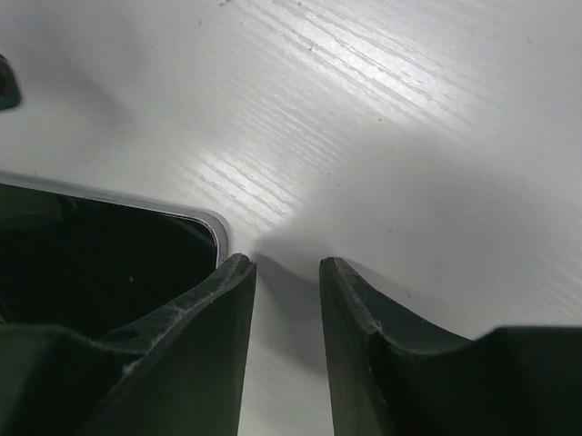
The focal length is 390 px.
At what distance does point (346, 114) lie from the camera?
0.14m

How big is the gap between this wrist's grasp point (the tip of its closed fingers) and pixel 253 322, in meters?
0.03

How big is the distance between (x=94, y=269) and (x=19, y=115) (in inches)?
3.03

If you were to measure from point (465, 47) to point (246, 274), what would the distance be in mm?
105

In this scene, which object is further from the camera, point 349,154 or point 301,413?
point 301,413

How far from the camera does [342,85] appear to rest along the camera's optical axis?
139mm

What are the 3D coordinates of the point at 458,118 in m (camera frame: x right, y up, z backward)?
(0.057, 0.034, -0.132)

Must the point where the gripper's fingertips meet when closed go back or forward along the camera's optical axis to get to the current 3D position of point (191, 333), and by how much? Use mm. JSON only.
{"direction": "back", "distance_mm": 74}

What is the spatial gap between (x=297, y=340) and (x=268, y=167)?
0.233ft

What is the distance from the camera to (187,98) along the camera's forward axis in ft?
0.51

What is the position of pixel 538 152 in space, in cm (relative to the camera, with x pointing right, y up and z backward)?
(8.2, 2.2, -12.8)

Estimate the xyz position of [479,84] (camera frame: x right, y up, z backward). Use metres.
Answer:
(0.063, 0.044, -0.128)

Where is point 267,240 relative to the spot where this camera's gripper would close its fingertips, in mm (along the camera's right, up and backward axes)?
(-8, 9, -7)

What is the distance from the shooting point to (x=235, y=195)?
0.512 feet

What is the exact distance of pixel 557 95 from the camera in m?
0.12

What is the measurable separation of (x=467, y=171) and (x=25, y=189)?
183 mm

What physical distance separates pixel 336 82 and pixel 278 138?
0.096ft

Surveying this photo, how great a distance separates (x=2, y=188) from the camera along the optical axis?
176mm

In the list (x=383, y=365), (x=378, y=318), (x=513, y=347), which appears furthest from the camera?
(x=378, y=318)

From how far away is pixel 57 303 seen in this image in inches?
7.12

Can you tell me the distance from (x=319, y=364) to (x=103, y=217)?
110 millimetres

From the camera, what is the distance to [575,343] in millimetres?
32

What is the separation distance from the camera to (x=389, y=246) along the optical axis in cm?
14.5

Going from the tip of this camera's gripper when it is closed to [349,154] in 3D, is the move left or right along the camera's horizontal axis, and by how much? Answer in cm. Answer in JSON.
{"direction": "right", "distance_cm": 2.3}

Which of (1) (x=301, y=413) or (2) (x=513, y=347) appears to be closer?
(2) (x=513, y=347)

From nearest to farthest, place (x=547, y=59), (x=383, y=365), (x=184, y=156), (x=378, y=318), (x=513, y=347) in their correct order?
(x=513, y=347)
(x=383, y=365)
(x=378, y=318)
(x=547, y=59)
(x=184, y=156)

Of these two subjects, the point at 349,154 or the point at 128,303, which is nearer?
the point at 349,154
